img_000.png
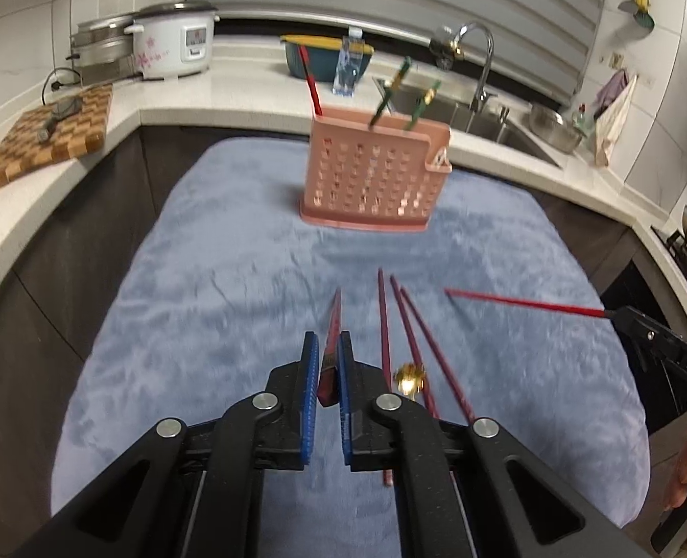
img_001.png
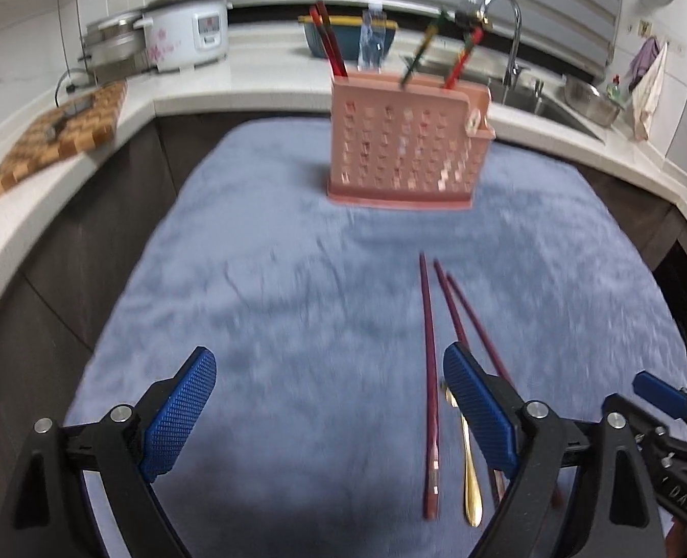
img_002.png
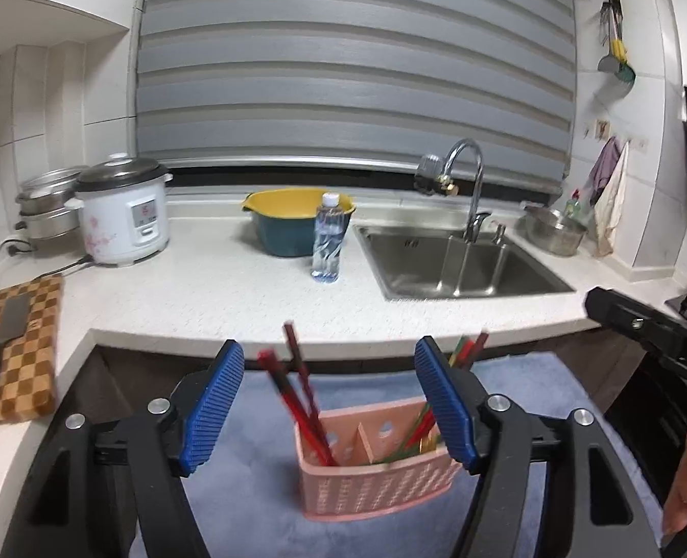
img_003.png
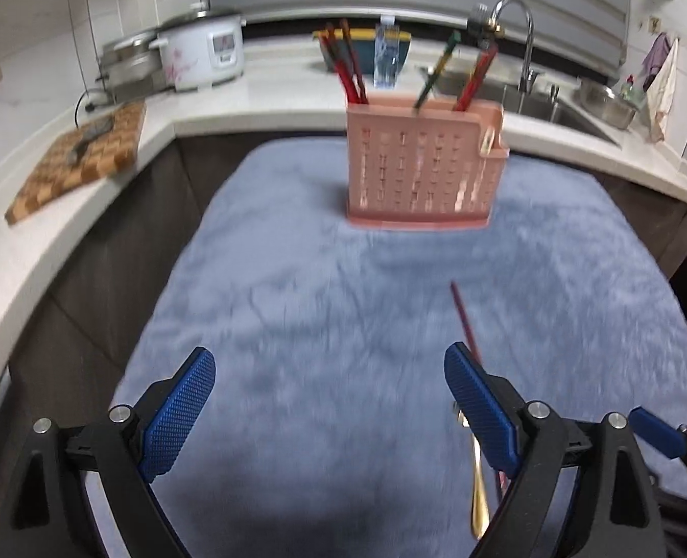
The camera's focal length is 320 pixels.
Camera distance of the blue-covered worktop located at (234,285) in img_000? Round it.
Approx. 31 cm
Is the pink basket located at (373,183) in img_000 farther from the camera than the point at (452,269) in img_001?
Yep
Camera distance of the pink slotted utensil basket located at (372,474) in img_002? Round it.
Approx. 22 cm
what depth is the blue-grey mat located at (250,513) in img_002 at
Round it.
Approx. 27 cm
